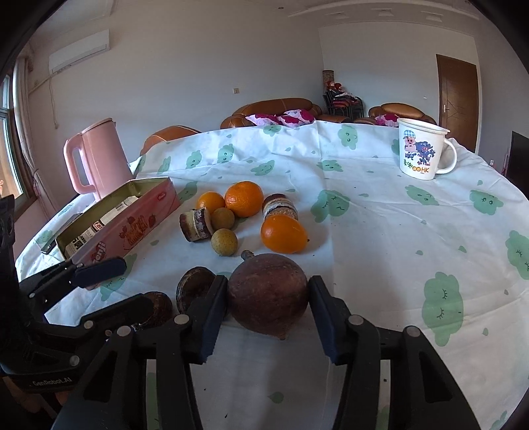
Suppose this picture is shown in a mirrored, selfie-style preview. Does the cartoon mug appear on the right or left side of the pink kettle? left
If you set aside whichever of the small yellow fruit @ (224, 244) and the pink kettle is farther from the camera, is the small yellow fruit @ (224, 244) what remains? yes
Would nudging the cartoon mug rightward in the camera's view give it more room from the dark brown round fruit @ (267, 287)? yes
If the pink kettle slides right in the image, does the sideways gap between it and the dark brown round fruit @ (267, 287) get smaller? yes
